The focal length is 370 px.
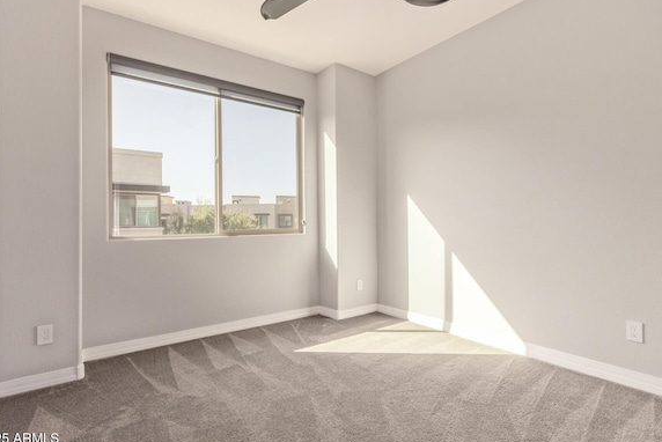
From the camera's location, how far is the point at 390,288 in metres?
3.95

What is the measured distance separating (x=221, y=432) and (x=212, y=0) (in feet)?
9.15

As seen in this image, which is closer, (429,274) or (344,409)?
(344,409)

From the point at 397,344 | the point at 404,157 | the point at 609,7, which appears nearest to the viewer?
the point at 609,7

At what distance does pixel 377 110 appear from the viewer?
13.3 feet

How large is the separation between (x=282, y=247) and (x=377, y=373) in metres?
1.70

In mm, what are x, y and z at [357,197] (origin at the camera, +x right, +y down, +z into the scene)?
(279, -252, 3932)

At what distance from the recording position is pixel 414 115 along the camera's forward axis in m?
3.61

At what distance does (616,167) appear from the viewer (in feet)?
7.32

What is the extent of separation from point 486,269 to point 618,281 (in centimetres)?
91

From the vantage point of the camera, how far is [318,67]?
12.8 ft

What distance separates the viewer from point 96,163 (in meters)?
2.84

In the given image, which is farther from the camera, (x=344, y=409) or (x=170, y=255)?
(x=170, y=255)

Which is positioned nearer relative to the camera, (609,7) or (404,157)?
(609,7)

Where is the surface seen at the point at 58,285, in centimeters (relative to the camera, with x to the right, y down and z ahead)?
(-171, 40, 244)

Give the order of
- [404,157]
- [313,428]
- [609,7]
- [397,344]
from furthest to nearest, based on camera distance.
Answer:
[404,157] → [397,344] → [609,7] → [313,428]

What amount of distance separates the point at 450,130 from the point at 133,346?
315 cm

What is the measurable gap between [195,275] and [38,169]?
1348mm

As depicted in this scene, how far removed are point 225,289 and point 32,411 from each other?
153cm

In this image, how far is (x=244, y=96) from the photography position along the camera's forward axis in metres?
3.57

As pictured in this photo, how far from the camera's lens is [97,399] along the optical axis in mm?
2213

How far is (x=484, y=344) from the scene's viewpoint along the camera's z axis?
2.99 meters

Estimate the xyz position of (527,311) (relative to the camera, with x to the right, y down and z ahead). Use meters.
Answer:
(1.45, 0.67, 2.72)
